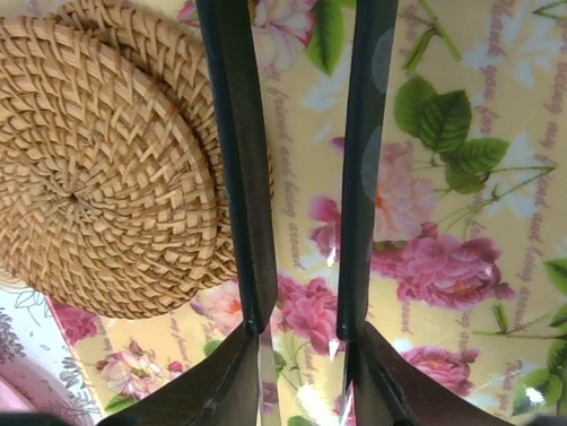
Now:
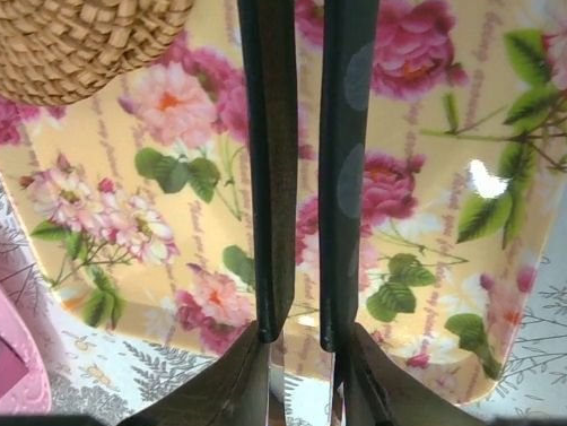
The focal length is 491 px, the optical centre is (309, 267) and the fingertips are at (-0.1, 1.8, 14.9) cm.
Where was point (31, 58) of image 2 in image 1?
[117, 286]
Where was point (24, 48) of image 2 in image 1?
[111, 278]
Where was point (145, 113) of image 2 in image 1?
[215, 315]
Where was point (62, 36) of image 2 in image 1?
[146, 272]
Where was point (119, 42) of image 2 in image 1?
[197, 275]
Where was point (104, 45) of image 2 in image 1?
[184, 278]
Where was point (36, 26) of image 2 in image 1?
[123, 264]
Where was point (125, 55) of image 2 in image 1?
[202, 281]
